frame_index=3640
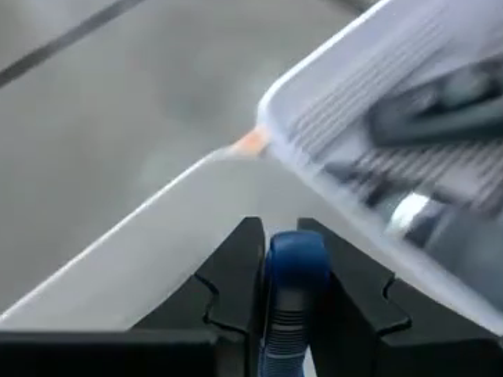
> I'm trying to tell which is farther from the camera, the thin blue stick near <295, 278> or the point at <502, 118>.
point at <502, 118>
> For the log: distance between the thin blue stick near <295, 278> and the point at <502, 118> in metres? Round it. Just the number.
0.20
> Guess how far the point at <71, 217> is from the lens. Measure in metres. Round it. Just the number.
1.26
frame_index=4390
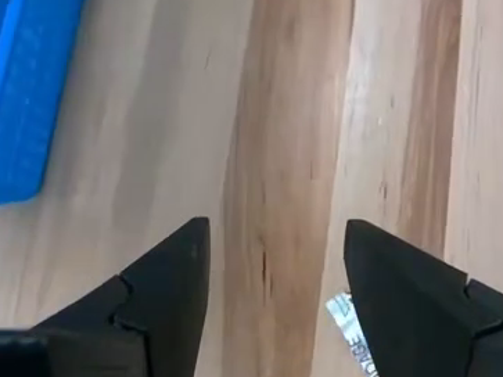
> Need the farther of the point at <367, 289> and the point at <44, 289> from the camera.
point at <44, 289>
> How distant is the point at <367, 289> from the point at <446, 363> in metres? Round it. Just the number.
0.03
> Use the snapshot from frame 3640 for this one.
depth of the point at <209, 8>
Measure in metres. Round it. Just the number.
1.69
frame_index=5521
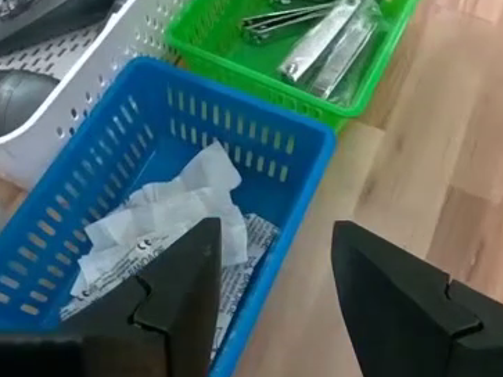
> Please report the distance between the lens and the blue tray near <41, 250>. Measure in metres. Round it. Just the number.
0.21
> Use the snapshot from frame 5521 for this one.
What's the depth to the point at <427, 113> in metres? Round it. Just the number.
0.28
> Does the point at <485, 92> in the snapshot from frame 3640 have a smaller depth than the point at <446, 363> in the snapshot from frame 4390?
No
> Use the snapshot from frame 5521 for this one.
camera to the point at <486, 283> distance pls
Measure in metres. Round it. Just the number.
0.24
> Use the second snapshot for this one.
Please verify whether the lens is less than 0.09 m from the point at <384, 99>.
No
